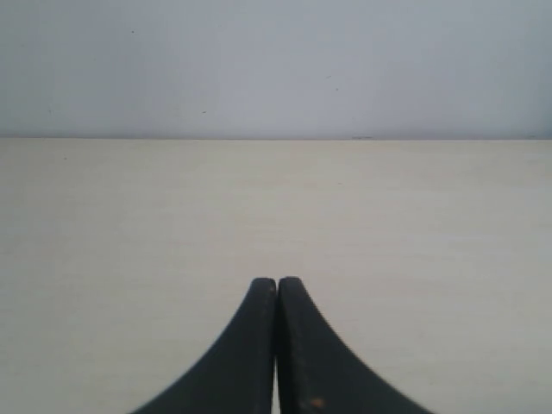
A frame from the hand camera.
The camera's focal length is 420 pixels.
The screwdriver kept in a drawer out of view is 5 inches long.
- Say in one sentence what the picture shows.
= The picture shows a dark two-fingered gripper in front of an empty, pale surface with a bluish-grey background.
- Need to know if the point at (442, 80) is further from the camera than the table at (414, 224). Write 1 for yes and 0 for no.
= 1
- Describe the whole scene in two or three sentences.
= A plain, pale beige surface fills most of the view, with a bluish-grey wall or panel behind it. Two dark gripper fingers reach in from the bottom edge and come close together near the middle. Nothing is resting on the surface.
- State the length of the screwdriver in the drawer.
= 5 inches
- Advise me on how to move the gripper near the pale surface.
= Lower it slowly and stop before the fingertips press into or scrape the surface.
